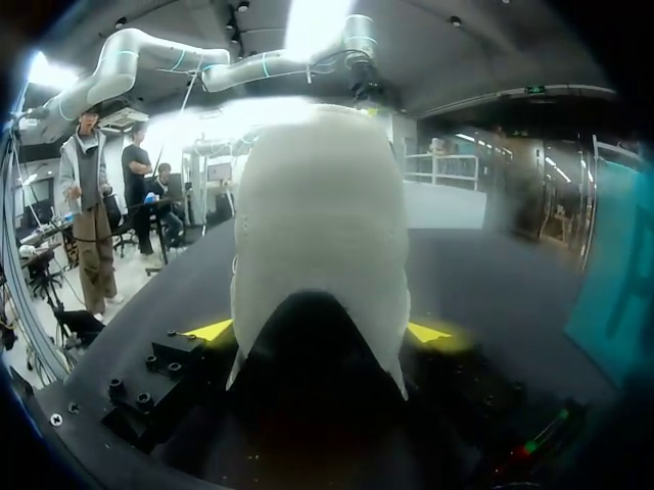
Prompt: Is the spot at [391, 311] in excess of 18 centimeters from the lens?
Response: No

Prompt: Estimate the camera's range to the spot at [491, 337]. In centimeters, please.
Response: Approximately 11.4 centimeters

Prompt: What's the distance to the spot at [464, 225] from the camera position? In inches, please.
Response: Approximately 17.7 inches

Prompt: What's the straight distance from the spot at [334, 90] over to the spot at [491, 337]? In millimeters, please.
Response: Approximately 5047 millimeters

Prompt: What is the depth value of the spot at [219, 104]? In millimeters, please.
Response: Approximately 3444 millimeters

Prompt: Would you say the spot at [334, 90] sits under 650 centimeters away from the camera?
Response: Yes

